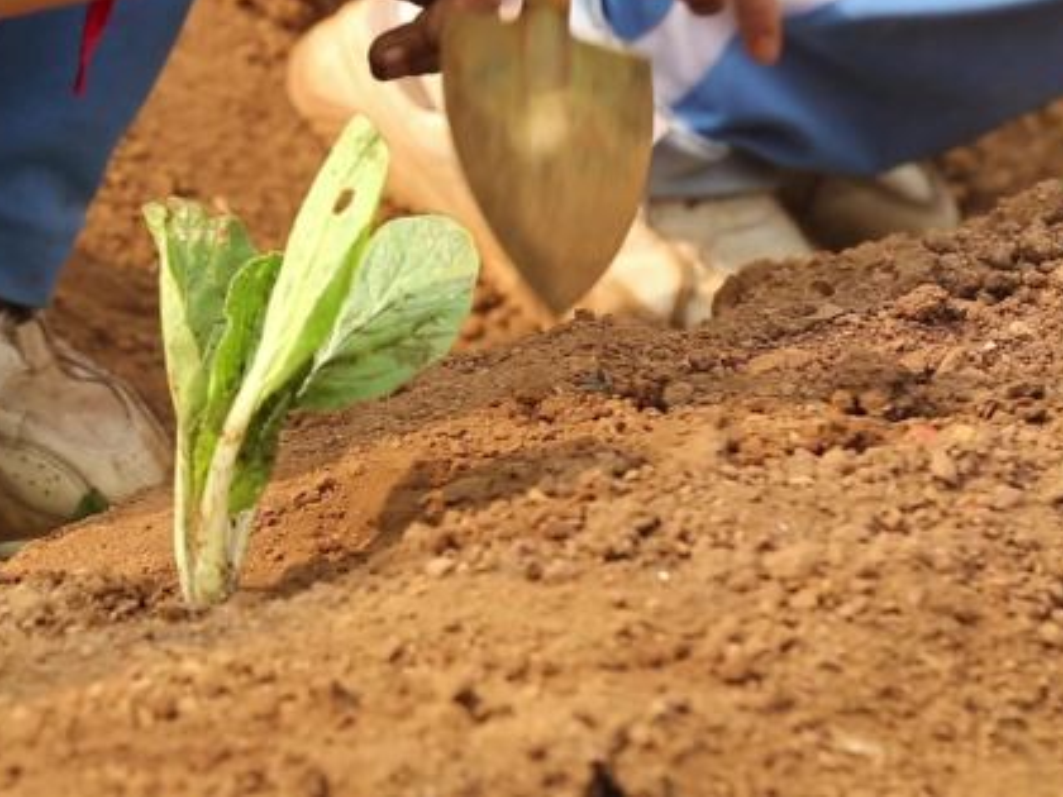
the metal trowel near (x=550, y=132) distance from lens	1.6 meters
